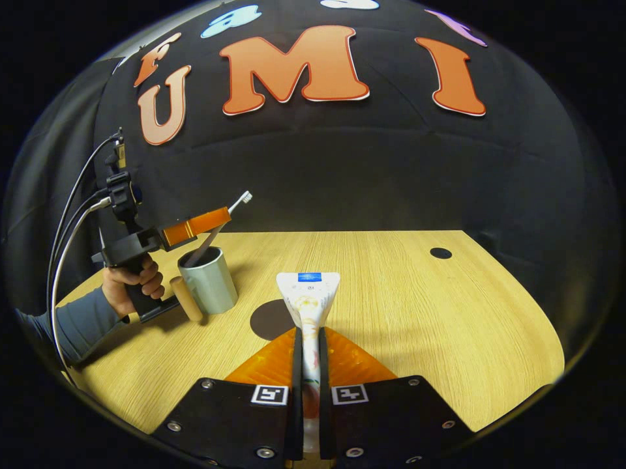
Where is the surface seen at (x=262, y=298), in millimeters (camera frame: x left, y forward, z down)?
(81, 317, 117)

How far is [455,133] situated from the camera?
339 millimetres

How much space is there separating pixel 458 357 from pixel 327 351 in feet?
0.657

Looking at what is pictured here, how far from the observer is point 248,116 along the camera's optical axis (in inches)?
16.57

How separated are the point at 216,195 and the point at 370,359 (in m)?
0.602

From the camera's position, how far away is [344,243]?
48.2cm

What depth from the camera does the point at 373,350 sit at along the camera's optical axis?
205 mm

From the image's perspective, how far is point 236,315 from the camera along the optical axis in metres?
0.279

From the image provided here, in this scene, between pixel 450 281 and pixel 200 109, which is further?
pixel 200 109

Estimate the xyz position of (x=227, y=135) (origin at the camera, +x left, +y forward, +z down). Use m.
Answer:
(0.218, 0.455, -0.296)

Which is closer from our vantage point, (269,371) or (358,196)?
(269,371)

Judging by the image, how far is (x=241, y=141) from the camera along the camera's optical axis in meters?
0.461

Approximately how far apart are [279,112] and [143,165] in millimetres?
563

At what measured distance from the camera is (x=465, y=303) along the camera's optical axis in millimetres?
242

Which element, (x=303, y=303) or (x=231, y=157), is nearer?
(x=303, y=303)

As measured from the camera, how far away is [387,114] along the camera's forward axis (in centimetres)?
36.2

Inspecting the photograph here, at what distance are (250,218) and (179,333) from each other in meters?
0.411
